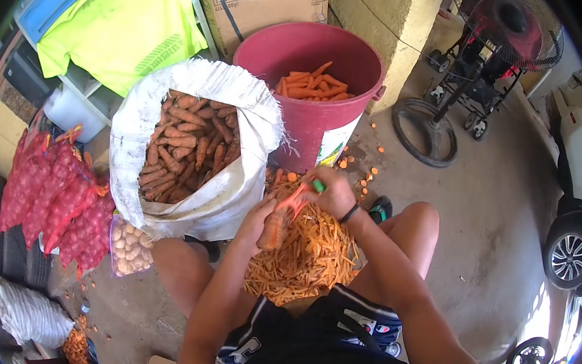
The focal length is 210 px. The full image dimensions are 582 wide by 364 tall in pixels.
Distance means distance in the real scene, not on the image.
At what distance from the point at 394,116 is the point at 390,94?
13.9 cm

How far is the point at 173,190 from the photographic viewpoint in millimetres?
616

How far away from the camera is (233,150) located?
602 mm

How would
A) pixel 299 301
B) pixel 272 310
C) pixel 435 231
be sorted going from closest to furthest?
pixel 435 231 < pixel 272 310 < pixel 299 301

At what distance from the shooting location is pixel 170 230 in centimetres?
54.1

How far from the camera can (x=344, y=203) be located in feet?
1.362

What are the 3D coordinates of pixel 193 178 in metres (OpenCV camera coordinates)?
(-0.313, -0.013, 0.642)

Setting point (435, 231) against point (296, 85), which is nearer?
point (435, 231)

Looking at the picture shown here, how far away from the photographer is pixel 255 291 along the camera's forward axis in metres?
0.798

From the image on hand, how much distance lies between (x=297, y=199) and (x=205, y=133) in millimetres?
421

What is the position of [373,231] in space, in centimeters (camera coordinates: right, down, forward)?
(16.2, 9.4, 38.8)

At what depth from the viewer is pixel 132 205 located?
1.452 ft

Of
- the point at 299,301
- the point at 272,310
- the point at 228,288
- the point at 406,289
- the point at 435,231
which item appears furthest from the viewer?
the point at 299,301

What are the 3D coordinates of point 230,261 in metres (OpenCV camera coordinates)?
(-0.113, 0.147, 0.369)

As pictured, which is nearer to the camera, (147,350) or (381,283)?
(381,283)

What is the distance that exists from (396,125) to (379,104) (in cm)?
16.0

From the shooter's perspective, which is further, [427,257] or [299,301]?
[299,301]

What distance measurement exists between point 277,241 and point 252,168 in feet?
0.609

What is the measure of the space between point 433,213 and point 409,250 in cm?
10.6

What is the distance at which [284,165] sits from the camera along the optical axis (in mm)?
889

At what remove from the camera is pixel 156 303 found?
2.466ft

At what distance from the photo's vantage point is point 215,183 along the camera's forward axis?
0.502 metres

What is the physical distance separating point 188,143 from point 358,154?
2.620 ft
